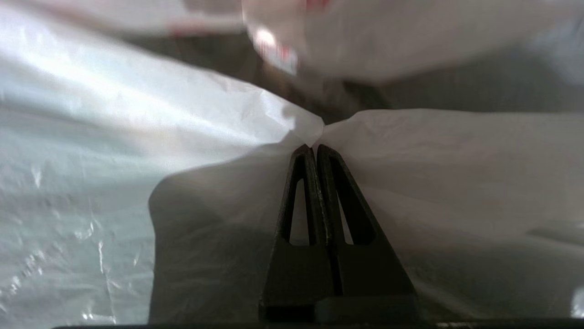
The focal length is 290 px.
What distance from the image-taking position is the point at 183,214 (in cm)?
13.3

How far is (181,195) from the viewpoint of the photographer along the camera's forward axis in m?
0.13

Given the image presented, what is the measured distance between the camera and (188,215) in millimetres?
133
